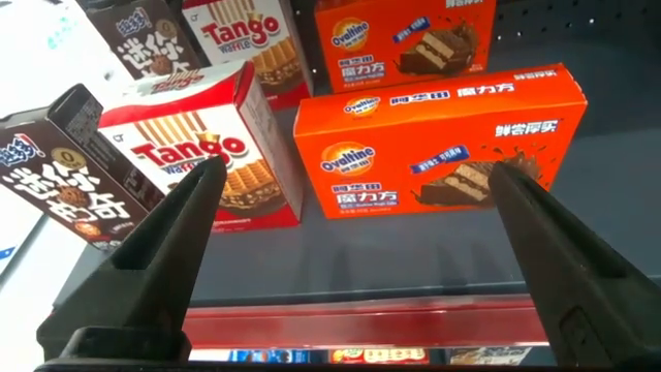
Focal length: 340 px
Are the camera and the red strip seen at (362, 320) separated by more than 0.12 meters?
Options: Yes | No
Yes
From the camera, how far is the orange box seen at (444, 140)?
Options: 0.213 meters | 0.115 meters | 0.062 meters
0.213 meters
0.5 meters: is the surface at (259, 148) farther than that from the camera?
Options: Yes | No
No
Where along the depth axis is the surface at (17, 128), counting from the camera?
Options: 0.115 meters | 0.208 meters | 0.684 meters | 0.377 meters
0.208 meters
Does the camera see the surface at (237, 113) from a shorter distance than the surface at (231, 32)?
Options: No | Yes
Yes
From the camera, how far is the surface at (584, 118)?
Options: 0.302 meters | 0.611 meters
0.302 meters
